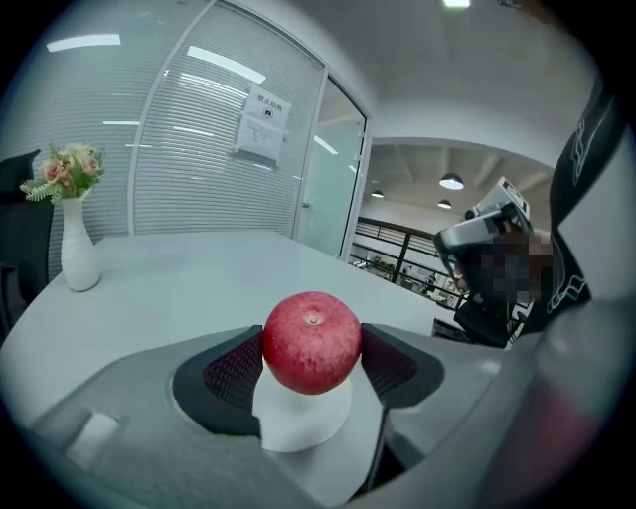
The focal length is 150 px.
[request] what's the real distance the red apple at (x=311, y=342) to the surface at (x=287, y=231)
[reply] 1215 mm
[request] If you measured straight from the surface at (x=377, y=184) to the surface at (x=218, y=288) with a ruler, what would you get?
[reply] 5845 mm
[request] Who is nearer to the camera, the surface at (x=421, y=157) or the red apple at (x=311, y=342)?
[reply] the red apple at (x=311, y=342)
